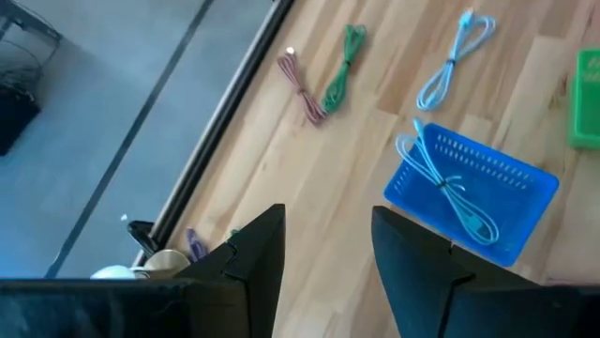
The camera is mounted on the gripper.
[request] gap between jaw tips and the green basket at pixel (584,123)?
[reply] Around 0.43m to the green basket at pixel (584,123).
[request] Camera view: the blue basket at pixel (509,188) left or right of the gripper?
[reply] I'd say right.
[request] How far forward must the end effector still travel before its fingertips draw even with the blue basket at pixel (509,188)?
[reply] About 0.26m.
